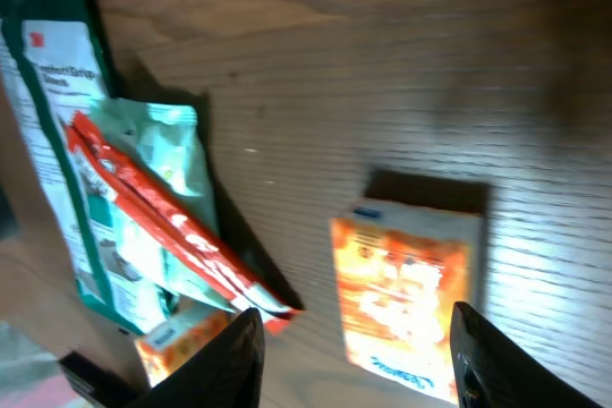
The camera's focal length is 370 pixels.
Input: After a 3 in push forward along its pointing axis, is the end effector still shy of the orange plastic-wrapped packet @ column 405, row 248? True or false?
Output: False.
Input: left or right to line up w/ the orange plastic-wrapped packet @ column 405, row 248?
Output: The orange plastic-wrapped packet @ column 405, row 248? right.
